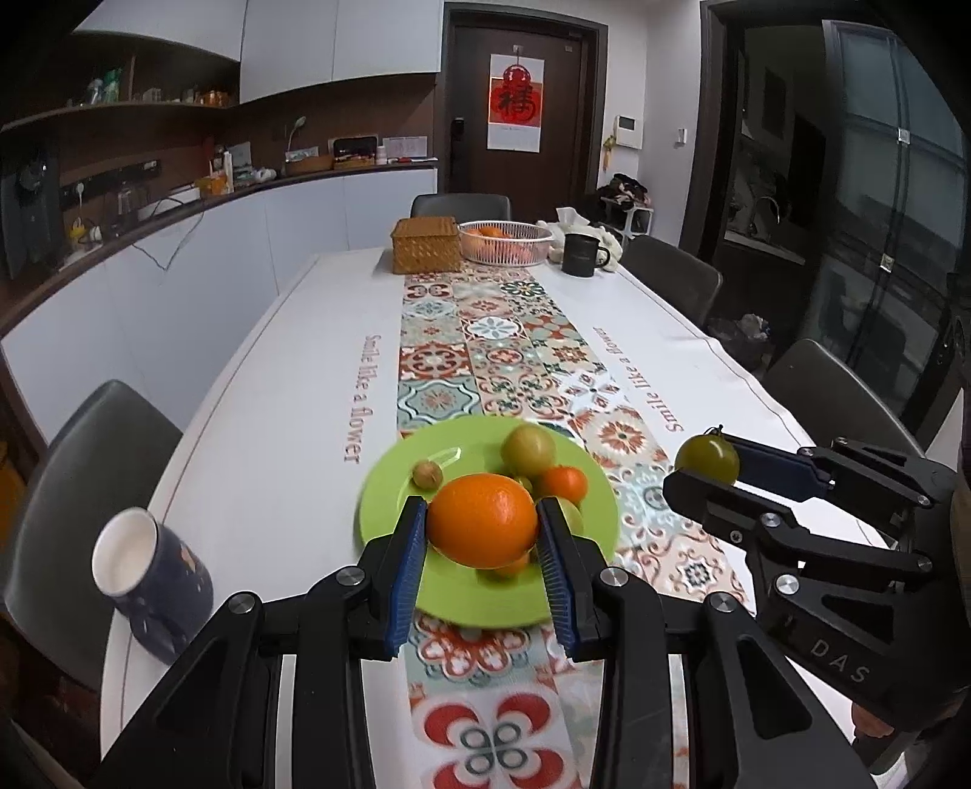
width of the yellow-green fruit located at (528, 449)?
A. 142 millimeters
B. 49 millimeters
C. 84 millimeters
B.
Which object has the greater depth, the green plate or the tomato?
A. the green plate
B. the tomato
A.
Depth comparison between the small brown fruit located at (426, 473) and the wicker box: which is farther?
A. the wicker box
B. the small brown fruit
A.
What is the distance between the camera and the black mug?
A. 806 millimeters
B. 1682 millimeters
A.
